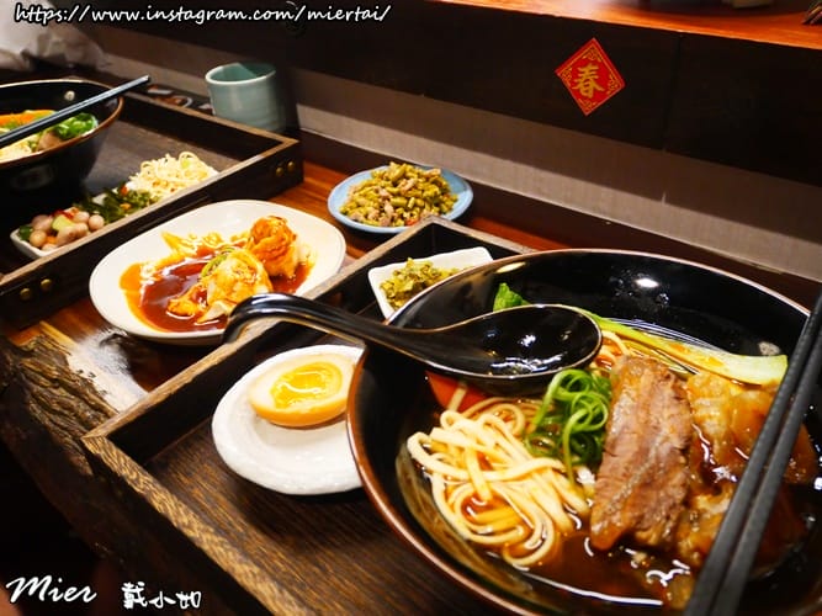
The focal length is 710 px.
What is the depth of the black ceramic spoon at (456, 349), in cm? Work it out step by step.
Opposite edges: (222, 337), (597, 351)
True size across the line of sight ≈ 16.8 cm
Size in pixels = √((597 - 222)² + (351 - 337)²) = 375 px
Distance = focal length · true size / size in pixels = 710 · 16.8 / 375 = 31.8 cm
